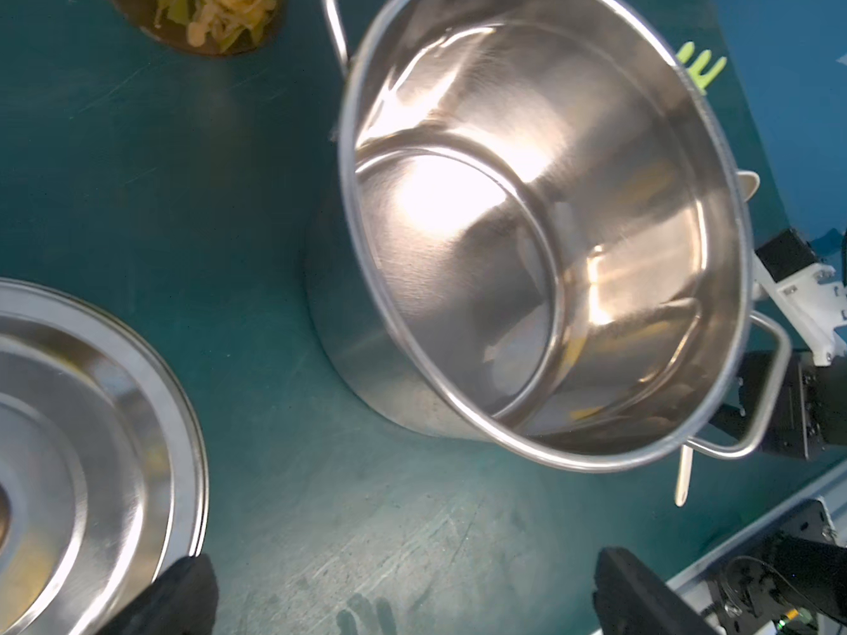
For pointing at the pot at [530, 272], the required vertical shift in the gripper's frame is down.
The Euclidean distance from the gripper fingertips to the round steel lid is 10 inches.
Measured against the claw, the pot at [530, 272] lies right.
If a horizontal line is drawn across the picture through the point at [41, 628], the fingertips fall above it.
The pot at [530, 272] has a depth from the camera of 16 inches.
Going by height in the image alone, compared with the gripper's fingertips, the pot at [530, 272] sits higher.
